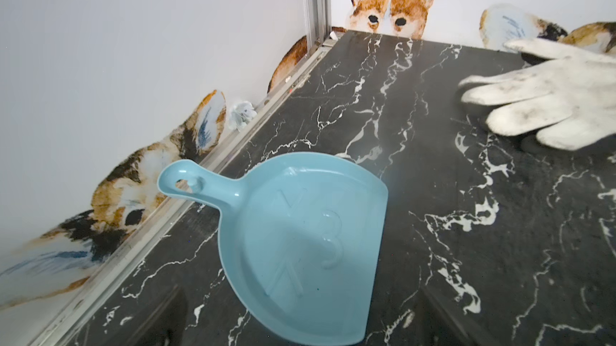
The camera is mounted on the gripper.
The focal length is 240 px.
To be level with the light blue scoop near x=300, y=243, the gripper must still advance 92 millimetres.
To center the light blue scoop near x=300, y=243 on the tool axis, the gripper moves 3 millimetres left and 61 millimetres down.
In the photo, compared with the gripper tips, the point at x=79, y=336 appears lower.
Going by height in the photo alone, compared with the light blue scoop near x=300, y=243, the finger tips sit lower.
